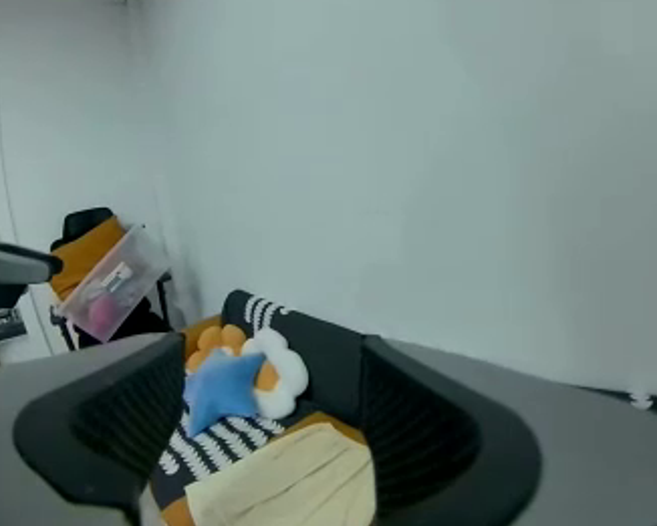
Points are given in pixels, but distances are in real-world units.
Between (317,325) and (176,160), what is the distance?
4.174 ft

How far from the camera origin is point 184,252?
6.166ft

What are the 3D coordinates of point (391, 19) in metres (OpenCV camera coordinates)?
(0.174, -0.560, 0.574)

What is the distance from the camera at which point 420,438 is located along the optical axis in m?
0.083

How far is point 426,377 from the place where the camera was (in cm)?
8.5

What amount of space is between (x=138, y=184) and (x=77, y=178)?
0.412 metres

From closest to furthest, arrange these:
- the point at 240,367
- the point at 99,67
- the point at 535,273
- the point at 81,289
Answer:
the point at 535,273 → the point at 240,367 → the point at 81,289 → the point at 99,67

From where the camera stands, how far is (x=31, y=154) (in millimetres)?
1255

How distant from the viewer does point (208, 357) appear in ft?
3.774

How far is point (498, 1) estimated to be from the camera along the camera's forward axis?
42.8 cm

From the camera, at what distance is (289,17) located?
749 mm

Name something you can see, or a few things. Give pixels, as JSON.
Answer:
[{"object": "shorts", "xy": [291, 524]}]

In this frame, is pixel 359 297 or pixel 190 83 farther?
pixel 190 83

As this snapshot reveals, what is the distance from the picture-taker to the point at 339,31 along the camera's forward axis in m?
0.669

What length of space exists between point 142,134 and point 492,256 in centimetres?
216.5

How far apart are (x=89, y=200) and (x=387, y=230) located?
1.871m

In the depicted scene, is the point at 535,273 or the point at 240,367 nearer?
the point at 535,273

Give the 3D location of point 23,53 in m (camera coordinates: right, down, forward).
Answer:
(-1.957, -1.237, 1.040)
